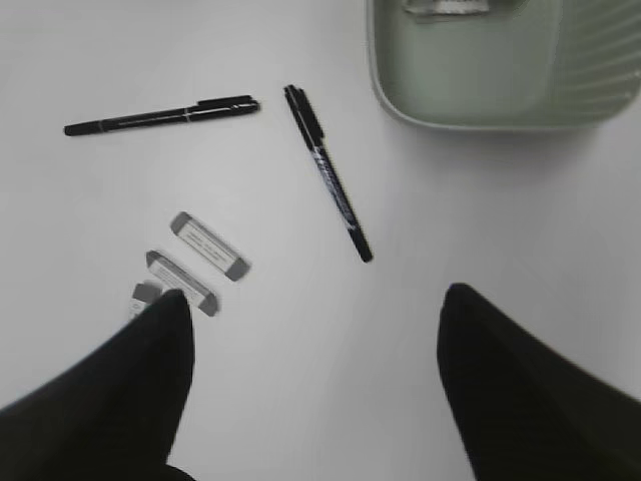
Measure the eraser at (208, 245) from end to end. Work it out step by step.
Real size: about 6.5 cm
Endpoints: (175, 218), (244, 274)
Apparent size = sqrt((244 - 175)^2 + (274 - 218)^2) = 89 px
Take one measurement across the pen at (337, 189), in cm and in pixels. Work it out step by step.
Real size: about 13.8 cm
Endpoints: (291, 85), (369, 261)
Apparent size = sqrt((369 - 291)^2 + (261 - 85)^2) = 193 px
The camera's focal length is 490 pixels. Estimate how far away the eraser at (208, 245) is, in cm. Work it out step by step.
Depth = focal length * real size / apparent size = 490 * 6.5 / 89 = 35.8 cm
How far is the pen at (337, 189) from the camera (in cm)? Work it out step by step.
Depth = focal length * real size / apparent size = 490 * 13.8 / 193 = 35.0 cm
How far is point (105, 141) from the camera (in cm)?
36.2
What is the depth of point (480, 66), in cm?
34.7
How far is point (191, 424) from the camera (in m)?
0.381
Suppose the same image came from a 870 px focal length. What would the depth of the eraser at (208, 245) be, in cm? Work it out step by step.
Depth = focal length * real size / apparent size = 870 * 6.5 / 89 = 63.5 cm
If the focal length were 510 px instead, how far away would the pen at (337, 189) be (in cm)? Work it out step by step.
Depth = focal length * real size / apparent size = 510 * 13.8 / 193 = 36.5 cm
